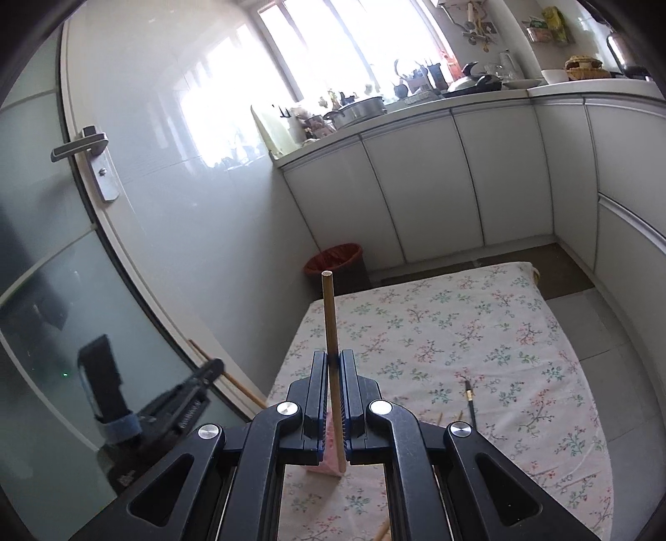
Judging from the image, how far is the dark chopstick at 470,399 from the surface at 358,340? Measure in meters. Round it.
~0.28 m
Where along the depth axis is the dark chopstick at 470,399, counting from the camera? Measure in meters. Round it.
I'd say 0.34 m.
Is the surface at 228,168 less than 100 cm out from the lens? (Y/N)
Y
